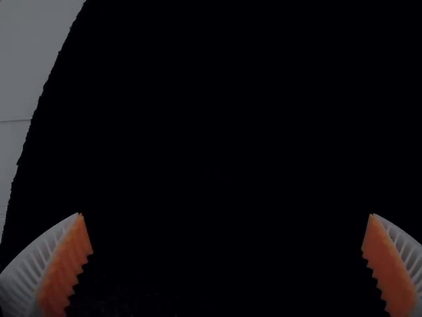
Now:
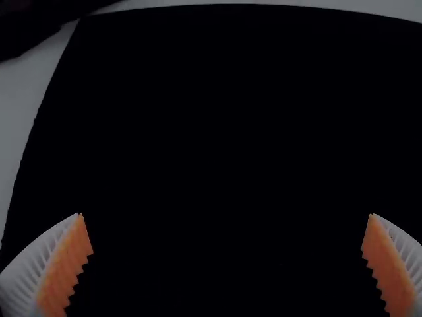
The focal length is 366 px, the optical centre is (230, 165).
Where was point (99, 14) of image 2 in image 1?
out of view
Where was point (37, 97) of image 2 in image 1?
out of view
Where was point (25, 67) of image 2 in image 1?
out of view
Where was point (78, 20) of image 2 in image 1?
out of view
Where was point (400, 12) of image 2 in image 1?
out of view
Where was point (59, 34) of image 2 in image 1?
out of view
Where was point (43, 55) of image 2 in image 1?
out of view
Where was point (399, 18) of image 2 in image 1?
out of view
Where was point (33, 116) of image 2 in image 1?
out of view
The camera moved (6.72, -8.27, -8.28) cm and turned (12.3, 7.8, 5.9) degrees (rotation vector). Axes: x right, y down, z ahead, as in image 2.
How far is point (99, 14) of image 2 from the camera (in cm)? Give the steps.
Same point in image 1: out of view, so can't triangulate
Depth by eye ≈ 66.8 cm
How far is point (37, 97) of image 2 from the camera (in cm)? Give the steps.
Same point in image 1: out of view, so can't triangulate
Depth by eye ≈ 51.1 cm
